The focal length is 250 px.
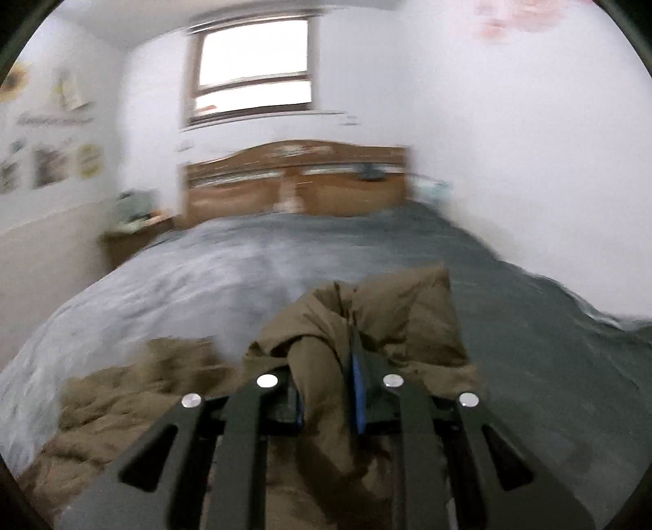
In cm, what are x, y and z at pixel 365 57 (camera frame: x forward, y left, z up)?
(154.2, -32.8, 178.5)

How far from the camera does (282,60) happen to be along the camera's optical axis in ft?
5.16

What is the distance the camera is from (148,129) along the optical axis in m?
1.52

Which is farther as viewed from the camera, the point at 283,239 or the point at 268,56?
the point at 268,56

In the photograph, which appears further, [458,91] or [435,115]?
[435,115]

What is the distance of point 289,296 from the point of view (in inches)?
29.64

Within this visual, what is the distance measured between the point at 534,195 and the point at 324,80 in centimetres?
173.8

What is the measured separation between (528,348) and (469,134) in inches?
43.54

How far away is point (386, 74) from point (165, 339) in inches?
90.06

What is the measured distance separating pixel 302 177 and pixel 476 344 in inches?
64.57

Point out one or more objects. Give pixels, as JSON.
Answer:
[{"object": "coat", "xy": [122, 391]}]

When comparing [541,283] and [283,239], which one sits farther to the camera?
[283,239]

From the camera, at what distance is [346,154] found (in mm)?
1775

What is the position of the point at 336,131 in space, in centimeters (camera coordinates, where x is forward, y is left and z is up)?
(174.9, -7.4, 106.8)

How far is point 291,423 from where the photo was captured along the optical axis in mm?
64

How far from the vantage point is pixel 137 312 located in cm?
61.5

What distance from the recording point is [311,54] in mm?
1501

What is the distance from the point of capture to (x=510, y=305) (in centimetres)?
58.5
